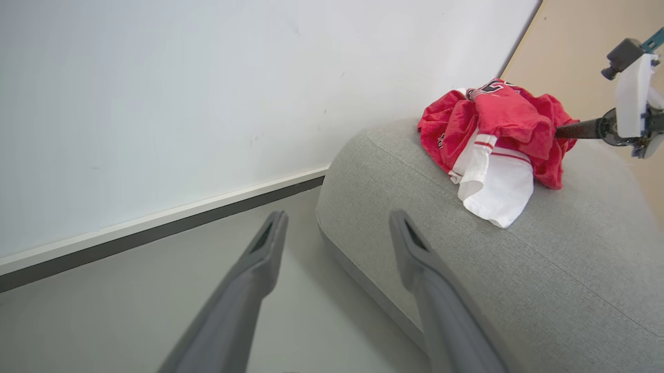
Input: Need depth of the white panel near [500, 187] from the camera. (in centimetres)
Output: about 34.1 cm
Input: Tell which is farther away: the spot at [378, 48] or the spot at [106, 68].
Output: the spot at [378, 48]
Input: How much distance separates the camera from the spot at [210, 182] (centimetres)?
Output: about 54.3 cm
